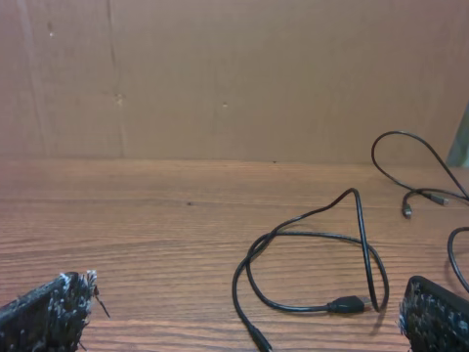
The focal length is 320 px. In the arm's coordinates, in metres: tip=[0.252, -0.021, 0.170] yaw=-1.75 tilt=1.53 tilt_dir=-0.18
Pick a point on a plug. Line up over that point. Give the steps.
Plug: at (347, 304)
Spot straight below the gripper: below the image
Error right in the image ≈ 0.105 m
Error up in the image ≈ 0.152 m
Image right, in the arm's axes = (cos(yaw), sin(yaw)) = (cos(-1.75), sin(-1.75)) = (-0.178, -0.984)
Image up, in the arm's axes = (-sin(yaw), cos(yaw)) = (0.984, -0.178)
Move = error right × image right + error up × image up = 0.105 × (-0.178, -0.984) + 0.152 × (0.984, -0.178) = (0.131, -0.130) m
Goal = tip + move = (0.252, -0.021) + (0.131, -0.130) = (0.383, -0.151) m
Distance to move = √(0.131² + (-0.130)²) = 0.185 m
Lined up to begin with (within 0.02 m)? 0.185 ≥ 0.02, so no
